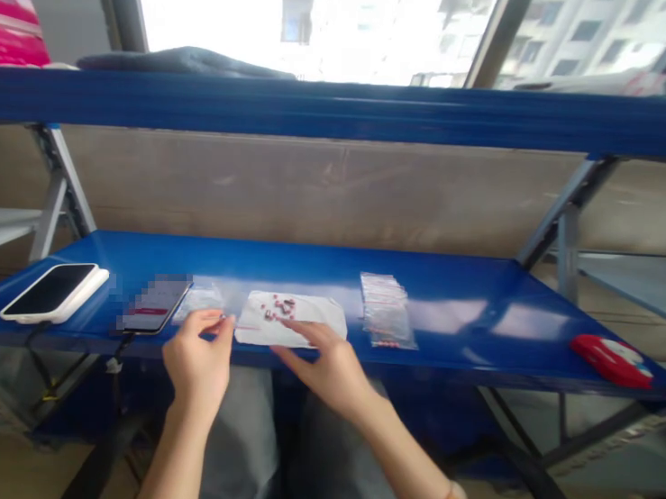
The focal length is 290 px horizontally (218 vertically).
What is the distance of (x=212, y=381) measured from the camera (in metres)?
0.278

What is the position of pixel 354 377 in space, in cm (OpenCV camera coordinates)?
(1.9, 17.2, 31.9)

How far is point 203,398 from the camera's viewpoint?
0.268 meters

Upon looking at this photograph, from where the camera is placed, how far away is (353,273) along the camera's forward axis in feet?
2.167

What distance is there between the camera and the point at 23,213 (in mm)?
543

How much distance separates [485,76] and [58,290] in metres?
1.106

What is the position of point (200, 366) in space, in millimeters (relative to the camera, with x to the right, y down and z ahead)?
(-129, 151, 277)

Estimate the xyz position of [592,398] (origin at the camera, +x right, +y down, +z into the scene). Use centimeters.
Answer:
(48.8, 37.6, 68.5)

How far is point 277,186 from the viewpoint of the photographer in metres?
0.971

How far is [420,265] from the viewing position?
0.754 meters

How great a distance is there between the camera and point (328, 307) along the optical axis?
1.725 ft

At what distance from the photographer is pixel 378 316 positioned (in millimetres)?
503

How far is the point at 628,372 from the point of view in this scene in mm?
471

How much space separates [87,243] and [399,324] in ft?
2.570
